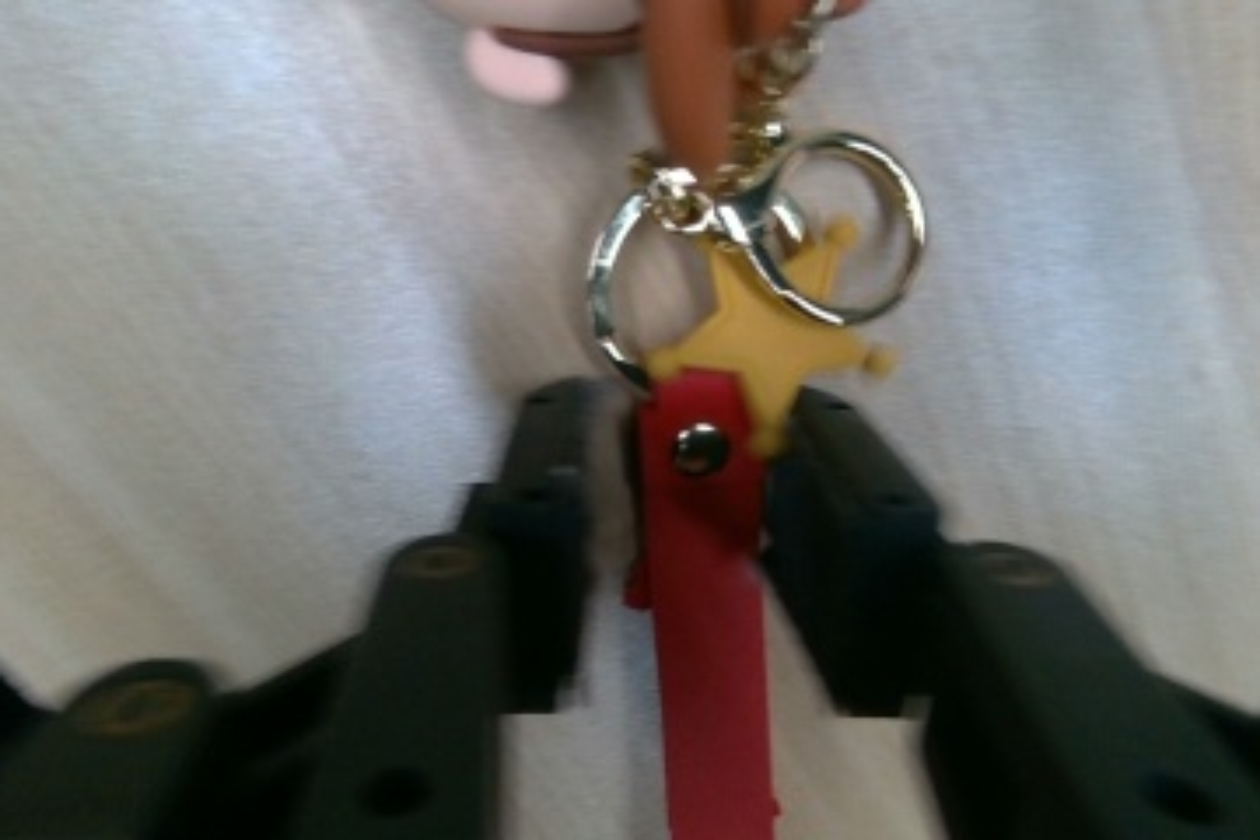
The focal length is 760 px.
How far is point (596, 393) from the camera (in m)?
0.10
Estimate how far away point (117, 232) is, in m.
0.10
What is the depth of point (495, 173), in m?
0.10
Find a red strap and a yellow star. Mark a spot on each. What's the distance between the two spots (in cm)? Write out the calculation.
Red strap: at (694, 582), depth: about 9.4 cm
Yellow star: at (761, 341), depth: about 8.7 cm
Difference across the image: about 3.0 cm
Depth difference = 9.4 - 8.7 = 0.7 cm
Total distance = sqrt(difference across the image^2 + depth difference^2) = sqrt(3.0^2 + 0.7^2) = 3.1 cm
